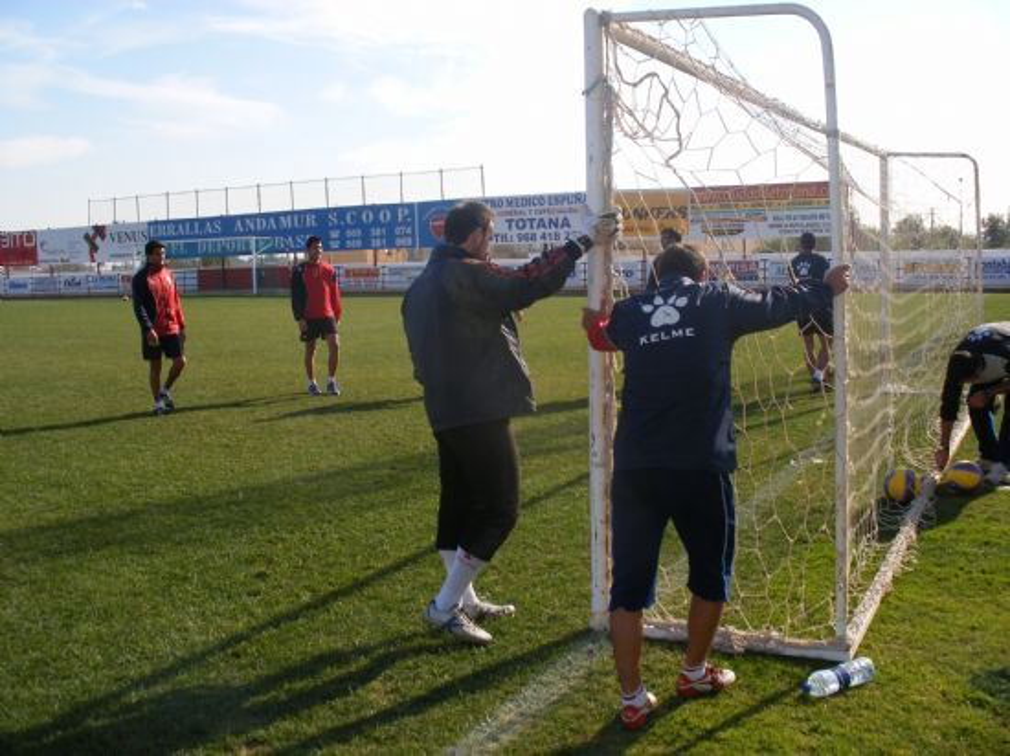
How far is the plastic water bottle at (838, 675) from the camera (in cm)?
382.6
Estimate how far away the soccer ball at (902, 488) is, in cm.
645.3
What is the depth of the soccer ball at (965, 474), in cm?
655.9
